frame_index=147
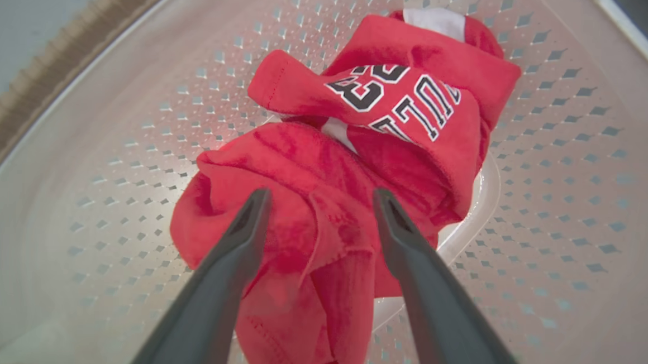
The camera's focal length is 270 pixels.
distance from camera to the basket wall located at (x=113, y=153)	14 centimetres
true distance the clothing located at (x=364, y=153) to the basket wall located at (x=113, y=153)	13 centimetres
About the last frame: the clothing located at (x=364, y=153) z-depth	15 centimetres
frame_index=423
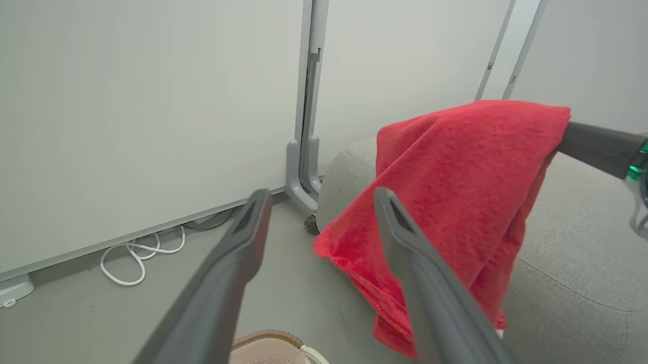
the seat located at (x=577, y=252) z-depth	33 centimetres
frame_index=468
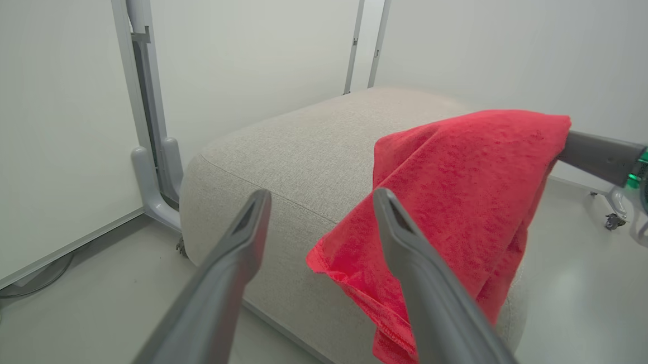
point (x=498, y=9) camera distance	102 centimetres
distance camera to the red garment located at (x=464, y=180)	17 centimetres
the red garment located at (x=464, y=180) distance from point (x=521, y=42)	122 centimetres
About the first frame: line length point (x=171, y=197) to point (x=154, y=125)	6 centimetres
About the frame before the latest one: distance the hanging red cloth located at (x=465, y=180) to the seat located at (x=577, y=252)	29 centimetres
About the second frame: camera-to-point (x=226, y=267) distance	7 centimetres
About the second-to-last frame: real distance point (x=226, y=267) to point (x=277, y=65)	70 centimetres
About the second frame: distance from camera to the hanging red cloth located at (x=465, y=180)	17 centimetres
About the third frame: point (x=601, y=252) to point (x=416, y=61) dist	106 centimetres
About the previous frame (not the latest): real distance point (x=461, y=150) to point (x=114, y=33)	59 centimetres
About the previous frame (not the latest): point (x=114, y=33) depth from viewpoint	47 centimetres
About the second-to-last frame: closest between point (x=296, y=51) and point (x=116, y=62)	point (x=116, y=62)
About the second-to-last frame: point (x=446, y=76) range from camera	117 centimetres
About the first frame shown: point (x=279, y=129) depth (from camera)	14 centimetres
